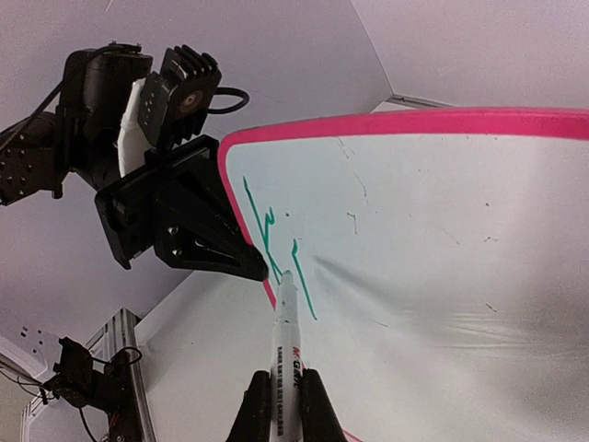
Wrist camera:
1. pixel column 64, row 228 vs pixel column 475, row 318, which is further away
Pixel column 64, row 228, I'd say.
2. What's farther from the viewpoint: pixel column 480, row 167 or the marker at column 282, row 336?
My answer is the marker at column 282, row 336.
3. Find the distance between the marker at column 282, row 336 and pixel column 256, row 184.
About 72 millimetres, straight-line.
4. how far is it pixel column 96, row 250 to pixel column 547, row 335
roughly 618 millimetres
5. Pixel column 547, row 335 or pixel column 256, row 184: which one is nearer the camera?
The closer one is pixel column 547, row 335.
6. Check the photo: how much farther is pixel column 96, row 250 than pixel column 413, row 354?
Around 388 millimetres deeper.
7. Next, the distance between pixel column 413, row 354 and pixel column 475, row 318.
The distance is about 42 millimetres.
